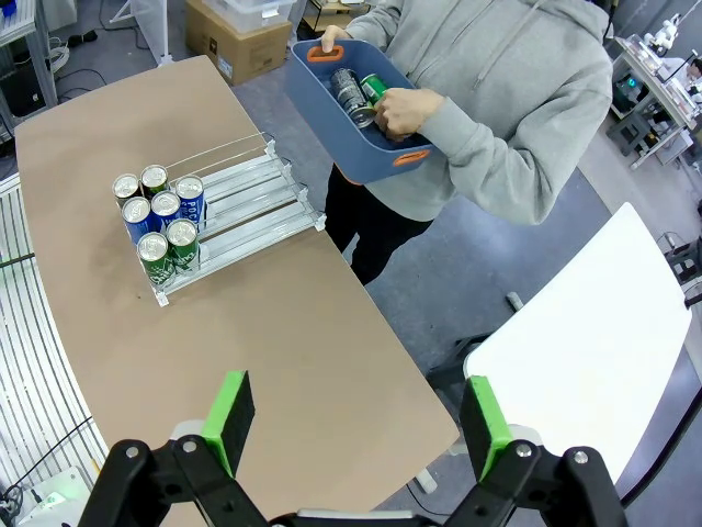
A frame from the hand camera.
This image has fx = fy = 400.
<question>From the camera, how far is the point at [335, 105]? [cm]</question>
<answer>about 59.7 cm</answer>
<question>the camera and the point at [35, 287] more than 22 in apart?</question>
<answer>yes</answer>
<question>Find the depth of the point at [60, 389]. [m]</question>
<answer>about 0.665 m</answer>
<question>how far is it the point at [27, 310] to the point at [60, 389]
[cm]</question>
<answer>about 21.1 cm</answer>
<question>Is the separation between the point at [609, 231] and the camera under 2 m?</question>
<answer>yes</answer>
